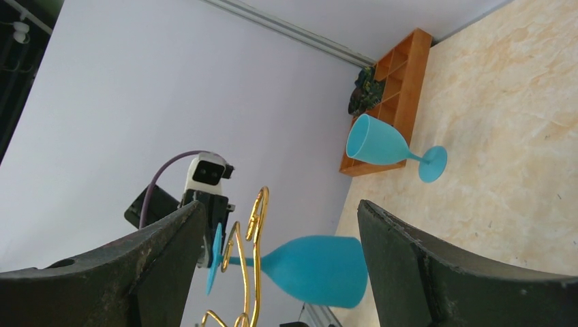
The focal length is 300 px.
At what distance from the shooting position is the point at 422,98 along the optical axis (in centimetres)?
67.8

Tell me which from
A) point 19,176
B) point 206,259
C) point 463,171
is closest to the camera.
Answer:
point 206,259

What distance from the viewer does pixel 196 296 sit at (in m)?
0.850

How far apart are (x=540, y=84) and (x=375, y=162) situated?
10.11 inches

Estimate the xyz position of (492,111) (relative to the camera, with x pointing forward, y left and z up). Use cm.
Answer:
(47.2, -32.9, 8.8)

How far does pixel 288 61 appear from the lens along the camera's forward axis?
907 mm

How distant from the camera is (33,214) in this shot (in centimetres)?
78.0

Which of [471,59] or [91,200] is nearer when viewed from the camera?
[471,59]

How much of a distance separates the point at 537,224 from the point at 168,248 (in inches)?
16.73

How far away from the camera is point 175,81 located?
0.847 m

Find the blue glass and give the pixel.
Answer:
(320,269)

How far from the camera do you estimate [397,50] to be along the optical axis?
2.594 feet

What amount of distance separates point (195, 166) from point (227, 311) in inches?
24.29

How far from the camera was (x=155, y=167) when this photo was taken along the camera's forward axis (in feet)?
2.741

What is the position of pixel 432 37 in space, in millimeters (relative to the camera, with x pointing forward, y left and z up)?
(719, -353, 314)

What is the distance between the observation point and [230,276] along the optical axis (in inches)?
34.26

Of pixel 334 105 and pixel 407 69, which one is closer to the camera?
pixel 407 69

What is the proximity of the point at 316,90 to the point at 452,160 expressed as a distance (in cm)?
50.5

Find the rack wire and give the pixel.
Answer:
(255,272)
